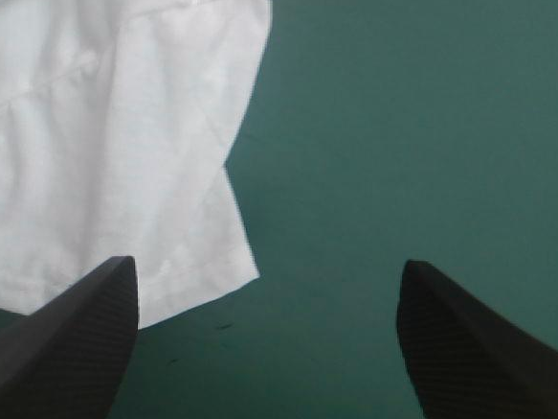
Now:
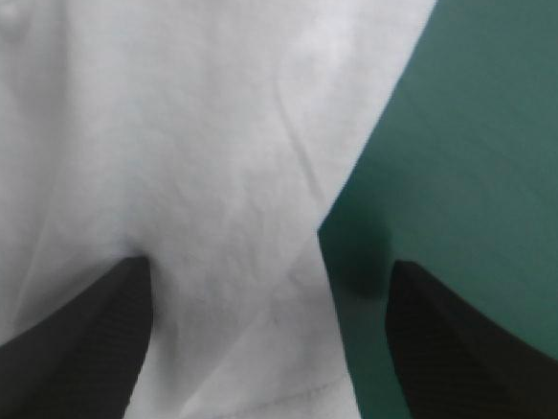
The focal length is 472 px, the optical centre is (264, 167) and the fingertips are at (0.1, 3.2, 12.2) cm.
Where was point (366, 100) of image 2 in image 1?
[239, 101]
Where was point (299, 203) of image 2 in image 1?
[213, 147]
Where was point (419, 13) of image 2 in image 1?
[253, 65]
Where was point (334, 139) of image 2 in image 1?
[227, 118]
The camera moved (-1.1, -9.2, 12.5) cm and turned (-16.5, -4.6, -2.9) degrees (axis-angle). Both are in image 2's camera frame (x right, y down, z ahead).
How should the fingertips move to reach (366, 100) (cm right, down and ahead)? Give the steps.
Match in image 1: (239, 101)
Lens distortion: small
Without the rotation = (239, 101) rotated by (16.5, 4.6, 2.9) degrees = (284, -48)
Parallax in y = -48 - 100 = -148 px
Pixels from centre = -48 - 167 = -215 px
Depth = (focal length · move down - pixels from centre · move ahead) / parallax = (472 · (-9.2) - (-215) · 12.5) / (-148) = (-4342.4 - (-2687.5)) / (-148) = -1654.9 / (-148) = 11.2 cm
Right of the camera = (x - centre x) · depth / focal length = (366 - 264) · 11.2 / 472 = 2.4 cm
Down from the camera = (y - centre y) · depth / focal length = (100 - 167) · 11.2 / 472 = -1.6 cm
Offset = (right, down, depth) - fingertips = (2.4, -1.6, 11.2) - (0.1, 3.2, 12.2) = (2.3, -4.8, -1.0) cm
Is that point where the fingertips would close? no
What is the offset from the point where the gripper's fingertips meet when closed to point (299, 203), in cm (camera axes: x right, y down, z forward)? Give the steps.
Match in image 1: (213, 147)
Lens distortion: small
Without the rotation = (213, 147) rotated by (16.5, 4.6, 2.9) degrees = (254, 4)
Parallax in y = 4 - 203 = -199 px
Pixels from centre = 4 - 167 = -163 px
Depth = (focal length · move down - pixels from centre · move ahead) / parallax = (472 · (-9.2) - (-163) · 12.5) / (-199) = (-4342.4 - (-2037.5)) / (-199) = -2304.9 / (-199) = 11.6 cm
Right of the camera = (x - centre x) · depth / focal length = (299 - 264) · 11.6 / 472 = 0.9 cm
Down from the camera = (y - centre y) · depth / focal length = (203 - 167) · 11.6 / 472 = 0.9 cm
Offset = (right, down, depth) - fingertips = (0.9, 0.9, 11.6) - (0.1, 3.2, 12.2) = (0.8, -2.3, -0.6) cm
Is that point where the fingertips would close? no
